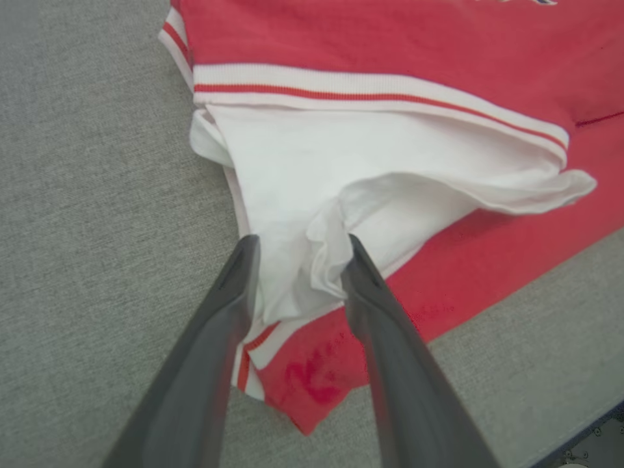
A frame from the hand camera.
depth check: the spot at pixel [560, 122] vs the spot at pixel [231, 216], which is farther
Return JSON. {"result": "spot at pixel [560, 122]"}
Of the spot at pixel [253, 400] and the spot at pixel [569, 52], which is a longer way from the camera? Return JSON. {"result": "spot at pixel [569, 52]"}
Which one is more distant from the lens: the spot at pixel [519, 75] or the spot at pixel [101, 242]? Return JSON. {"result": "spot at pixel [519, 75]"}
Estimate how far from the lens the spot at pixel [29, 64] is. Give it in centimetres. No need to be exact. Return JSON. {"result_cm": 14}
